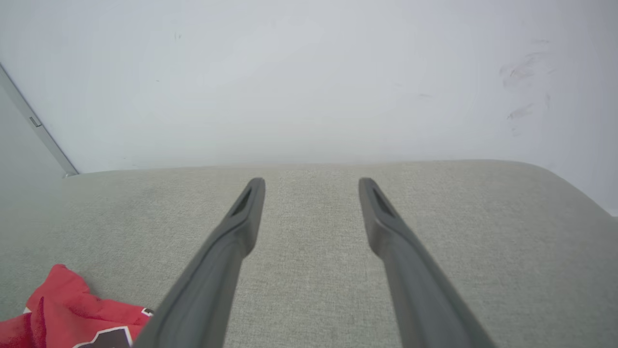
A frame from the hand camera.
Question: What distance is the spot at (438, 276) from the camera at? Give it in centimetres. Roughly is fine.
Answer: ~6 centimetres

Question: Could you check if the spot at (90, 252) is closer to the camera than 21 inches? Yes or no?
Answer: yes

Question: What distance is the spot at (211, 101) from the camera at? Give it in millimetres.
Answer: ~611 millimetres

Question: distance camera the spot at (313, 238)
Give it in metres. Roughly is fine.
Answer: ~0.28 metres

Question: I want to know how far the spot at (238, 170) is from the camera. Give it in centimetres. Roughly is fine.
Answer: ~47 centimetres

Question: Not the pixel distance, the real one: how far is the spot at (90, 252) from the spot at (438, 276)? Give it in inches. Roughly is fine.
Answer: ~17 inches

